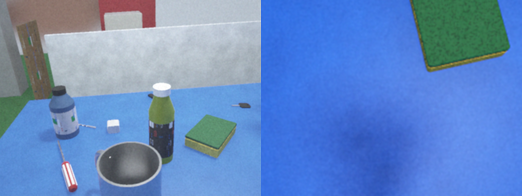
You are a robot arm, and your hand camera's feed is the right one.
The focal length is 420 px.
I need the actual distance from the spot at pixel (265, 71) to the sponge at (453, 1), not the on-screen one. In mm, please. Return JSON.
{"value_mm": 169}

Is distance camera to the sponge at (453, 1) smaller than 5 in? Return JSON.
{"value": false}

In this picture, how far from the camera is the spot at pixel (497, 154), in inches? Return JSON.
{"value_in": 13.9}

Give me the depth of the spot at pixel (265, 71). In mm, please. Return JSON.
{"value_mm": 369}

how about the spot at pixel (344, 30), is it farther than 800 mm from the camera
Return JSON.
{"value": false}

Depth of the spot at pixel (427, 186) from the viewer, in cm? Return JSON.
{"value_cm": 35.1}

